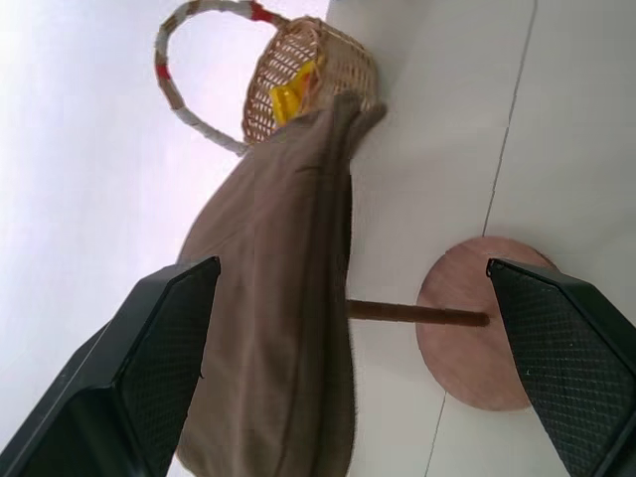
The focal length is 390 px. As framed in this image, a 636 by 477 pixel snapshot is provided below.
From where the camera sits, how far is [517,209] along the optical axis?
32.5 centimetres

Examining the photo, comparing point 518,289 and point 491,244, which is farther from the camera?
point 491,244

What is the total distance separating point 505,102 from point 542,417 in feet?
1.12

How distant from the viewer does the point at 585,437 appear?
0.07 metres

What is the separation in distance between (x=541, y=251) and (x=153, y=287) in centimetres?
30.5

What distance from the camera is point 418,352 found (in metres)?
0.38

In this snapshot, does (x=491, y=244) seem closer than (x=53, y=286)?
Yes

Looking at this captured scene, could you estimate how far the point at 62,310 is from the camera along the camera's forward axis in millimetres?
602

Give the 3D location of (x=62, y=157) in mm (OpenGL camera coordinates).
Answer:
(-381, 124, -578)

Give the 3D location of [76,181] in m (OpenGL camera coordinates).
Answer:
(-0.364, 0.089, -0.585)

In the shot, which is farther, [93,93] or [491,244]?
[93,93]

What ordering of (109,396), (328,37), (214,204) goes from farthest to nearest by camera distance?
(328,37) > (214,204) > (109,396)

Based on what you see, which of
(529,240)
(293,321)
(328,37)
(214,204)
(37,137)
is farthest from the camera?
(37,137)

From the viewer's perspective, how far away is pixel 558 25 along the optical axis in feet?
1.07

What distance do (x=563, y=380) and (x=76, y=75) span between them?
0.69m

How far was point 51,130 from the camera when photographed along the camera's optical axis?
22.42 inches

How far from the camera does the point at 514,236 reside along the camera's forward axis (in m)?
0.32

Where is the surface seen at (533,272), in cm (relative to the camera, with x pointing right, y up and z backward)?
(4.7, -0.7, -8.5)

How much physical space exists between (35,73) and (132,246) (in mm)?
282

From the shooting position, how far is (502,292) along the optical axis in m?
0.10

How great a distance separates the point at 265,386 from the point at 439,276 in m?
0.28

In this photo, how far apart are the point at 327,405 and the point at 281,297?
34 mm

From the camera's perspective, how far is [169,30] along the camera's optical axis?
1.351 ft
